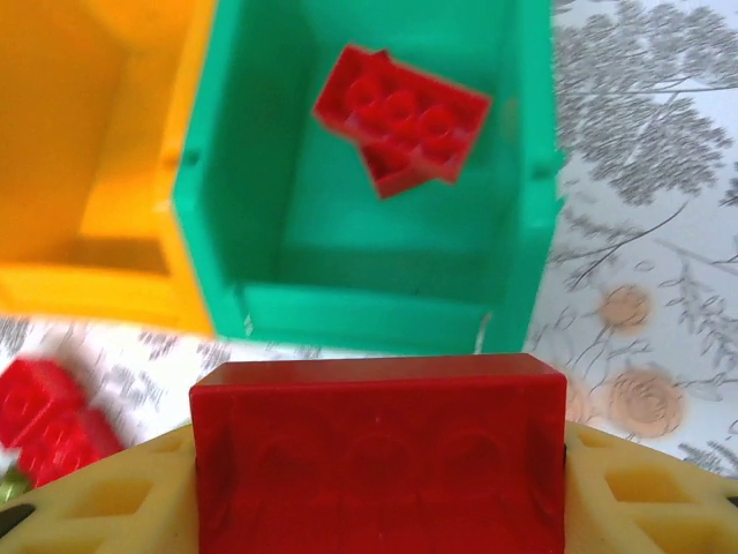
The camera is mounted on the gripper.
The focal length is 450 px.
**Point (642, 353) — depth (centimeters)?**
18.5

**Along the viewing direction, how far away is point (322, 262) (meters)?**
0.215

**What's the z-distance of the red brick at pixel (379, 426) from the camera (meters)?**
0.073

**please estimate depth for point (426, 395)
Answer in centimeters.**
7.3

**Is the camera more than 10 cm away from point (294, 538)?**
no

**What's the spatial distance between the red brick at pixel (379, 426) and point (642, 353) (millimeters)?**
158

